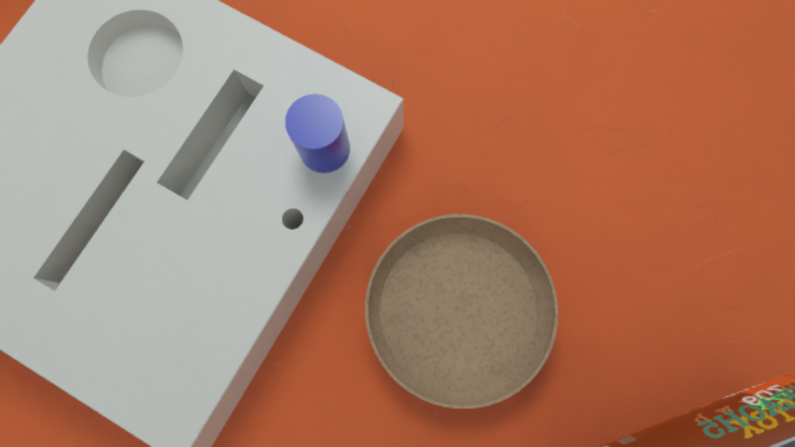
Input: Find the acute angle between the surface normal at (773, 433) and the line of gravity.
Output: 44 deg
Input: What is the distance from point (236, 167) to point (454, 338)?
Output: 0.128 meters
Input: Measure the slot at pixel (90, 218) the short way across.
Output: 0.012 meters
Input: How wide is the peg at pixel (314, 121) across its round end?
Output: 0.023 meters
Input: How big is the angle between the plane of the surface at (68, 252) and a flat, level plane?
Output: 90 deg
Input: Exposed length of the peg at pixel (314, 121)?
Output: 0.032 meters
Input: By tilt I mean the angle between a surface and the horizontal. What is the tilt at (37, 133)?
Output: 0 deg
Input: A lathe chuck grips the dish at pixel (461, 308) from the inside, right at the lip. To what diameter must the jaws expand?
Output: 0.085 meters
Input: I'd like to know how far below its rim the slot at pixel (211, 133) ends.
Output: 0.026 meters
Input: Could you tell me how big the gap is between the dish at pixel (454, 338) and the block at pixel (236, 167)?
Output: 0.026 meters
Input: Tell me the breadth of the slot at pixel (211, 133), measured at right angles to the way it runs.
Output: 0.017 meters
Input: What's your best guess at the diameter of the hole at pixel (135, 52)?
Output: 0.045 meters
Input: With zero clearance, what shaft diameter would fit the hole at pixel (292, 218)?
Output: 0.010 meters
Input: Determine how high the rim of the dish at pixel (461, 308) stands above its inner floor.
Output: 0.014 meters
